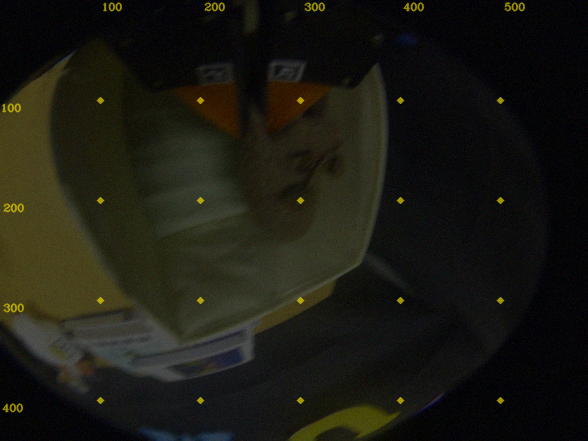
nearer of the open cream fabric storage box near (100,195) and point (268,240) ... The open cream fabric storage box near (100,195).
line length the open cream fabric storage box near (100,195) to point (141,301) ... 7.4 cm.
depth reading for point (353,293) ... 73.2 cm.
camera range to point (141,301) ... 8.1 cm.
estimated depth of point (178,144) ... 18.7 cm.
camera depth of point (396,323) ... 59.7 cm.
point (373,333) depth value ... 57.0 cm.
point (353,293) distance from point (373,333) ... 21.6 cm.
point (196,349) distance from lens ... 25.6 cm.
